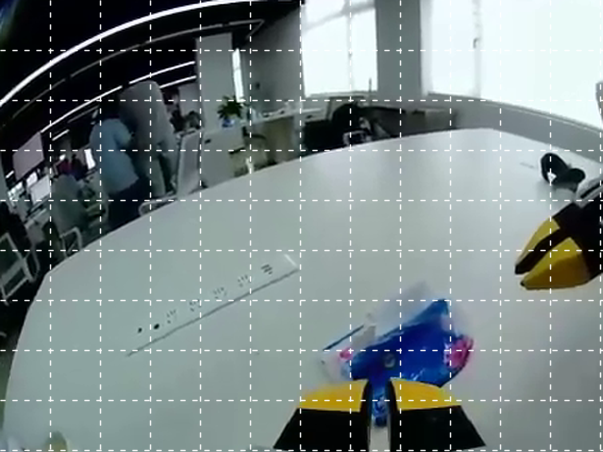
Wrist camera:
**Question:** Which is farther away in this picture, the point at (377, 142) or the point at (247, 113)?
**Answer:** point at (247, 113)

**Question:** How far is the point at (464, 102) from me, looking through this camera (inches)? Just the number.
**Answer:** 75.2

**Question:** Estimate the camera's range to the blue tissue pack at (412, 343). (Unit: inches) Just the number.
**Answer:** 9.5

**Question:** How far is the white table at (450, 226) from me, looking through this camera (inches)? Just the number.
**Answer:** 17.9

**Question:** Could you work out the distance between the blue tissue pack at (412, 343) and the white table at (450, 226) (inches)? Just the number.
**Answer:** 11.4

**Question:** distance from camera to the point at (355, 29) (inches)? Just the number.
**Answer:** 110.7

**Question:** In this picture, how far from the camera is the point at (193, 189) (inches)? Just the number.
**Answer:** 73.1

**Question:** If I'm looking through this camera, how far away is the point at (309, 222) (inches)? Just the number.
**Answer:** 21.6

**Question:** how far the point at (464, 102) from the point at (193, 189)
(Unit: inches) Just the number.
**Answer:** 86.1

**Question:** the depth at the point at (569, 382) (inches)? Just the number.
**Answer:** 6.0

